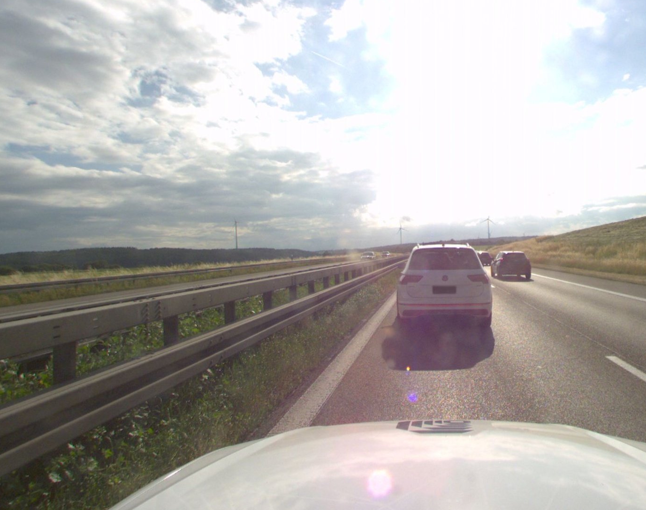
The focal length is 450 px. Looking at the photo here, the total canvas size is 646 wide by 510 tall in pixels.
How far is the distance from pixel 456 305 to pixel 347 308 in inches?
133

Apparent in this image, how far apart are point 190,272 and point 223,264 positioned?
651 cm

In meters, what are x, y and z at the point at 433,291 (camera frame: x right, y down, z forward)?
(1.97, 0.63, 7.77)

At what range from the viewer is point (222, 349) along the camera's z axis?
4.97 m

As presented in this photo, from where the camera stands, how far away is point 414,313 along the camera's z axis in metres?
7.87

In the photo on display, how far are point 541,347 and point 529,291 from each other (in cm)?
944

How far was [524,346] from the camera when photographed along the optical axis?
6688mm

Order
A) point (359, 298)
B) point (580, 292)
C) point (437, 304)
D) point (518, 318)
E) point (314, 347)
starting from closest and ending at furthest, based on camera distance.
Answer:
1. point (314, 347)
2. point (437, 304)
3. point (518, 318)
4. point (359, 298)
5. point (580, 292)

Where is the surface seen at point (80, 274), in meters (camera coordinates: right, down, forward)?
(-11.01, 0.89, 24.86)

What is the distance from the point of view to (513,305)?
11235 mm

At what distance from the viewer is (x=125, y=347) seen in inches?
186

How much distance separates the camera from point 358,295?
1256 centimetres

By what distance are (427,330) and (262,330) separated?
3.47 m

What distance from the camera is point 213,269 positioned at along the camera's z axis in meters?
36.2

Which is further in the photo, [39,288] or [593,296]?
[39,288]

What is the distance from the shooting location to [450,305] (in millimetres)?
7613

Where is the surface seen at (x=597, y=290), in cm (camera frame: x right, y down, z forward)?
(988, 131, 1471)

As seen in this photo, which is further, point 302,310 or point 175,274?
point 175,274

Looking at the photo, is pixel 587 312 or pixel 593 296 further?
pixel 593 296

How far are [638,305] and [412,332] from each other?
6.96 metres

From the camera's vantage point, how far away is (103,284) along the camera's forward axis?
25481 millimetres

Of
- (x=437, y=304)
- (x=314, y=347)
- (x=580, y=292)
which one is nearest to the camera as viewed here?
(x=314, y=347)

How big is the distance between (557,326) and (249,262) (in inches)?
1463
